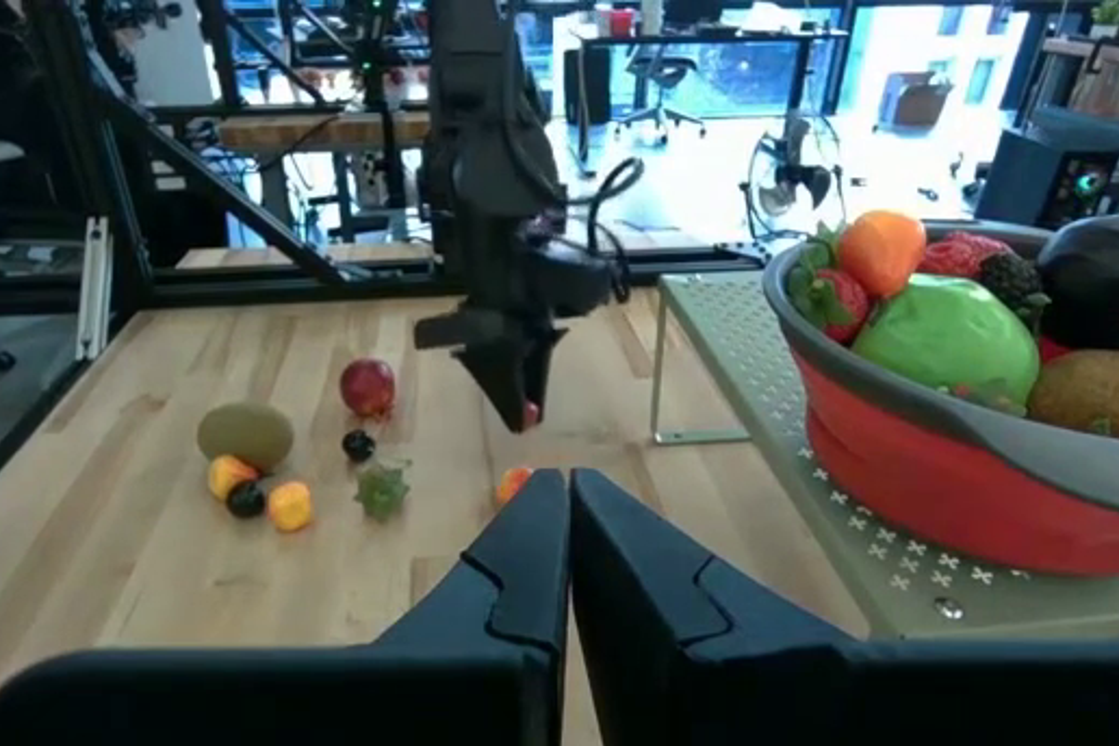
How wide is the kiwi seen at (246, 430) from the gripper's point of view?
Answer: About 39mm.
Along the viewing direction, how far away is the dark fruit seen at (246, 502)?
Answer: About 478mm.
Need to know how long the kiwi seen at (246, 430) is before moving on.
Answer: About 69mm.
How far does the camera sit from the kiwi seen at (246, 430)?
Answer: About 511mm.
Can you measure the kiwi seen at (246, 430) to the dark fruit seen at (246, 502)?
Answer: About 59mm.
